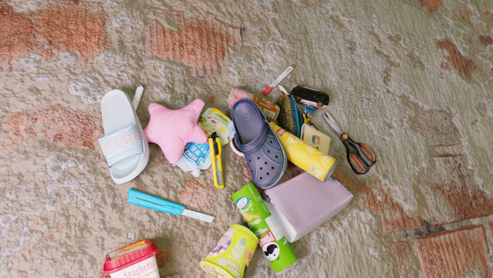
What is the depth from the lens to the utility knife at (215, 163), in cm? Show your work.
Edge pixels: (213, 132), (220, 188)
Real size across the line of sight ≈ 14.9 cm
Apparent size = √((220 - 213)² + (188 - 132)²) = 56 px
Focal length ≈ 350 px
Depth = focal length · real size / apparent size = 350 · 14.9 / 56 = 93.1 cm
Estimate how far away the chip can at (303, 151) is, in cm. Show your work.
Edge pixels: (269, 123), (337, 163)
Real size across the line of sight ≈ 21.4 cm
Apparent size = √((337 - 269)² + (163 - 123)²) = 79 px
Depth = focal length · real size / apparent size = 350 · 21.4 / 79 = 94.8 cm
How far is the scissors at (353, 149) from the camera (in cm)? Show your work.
Edge pixels: (322, 115), (373, 165)
Real size across the line of sight ≈ 22.1 cm
Apparent size = √((373 - 322)² + (165 - 115)²) = 71 px
Depth = focal length · real size / apparent size = 350 · 22.1 / 71 = 108.9 cm
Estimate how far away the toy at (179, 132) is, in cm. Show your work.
Edge pixels: (201, 99), (174, 165)
Real size across the line of sight ≈ 18.2 cm
Apparent size = √((201 - 174)² + (165 - 99)²) = 71 px
Depth = focal length · real size / apparent size = 350 · 18.2 / 71 = 89.7 cm
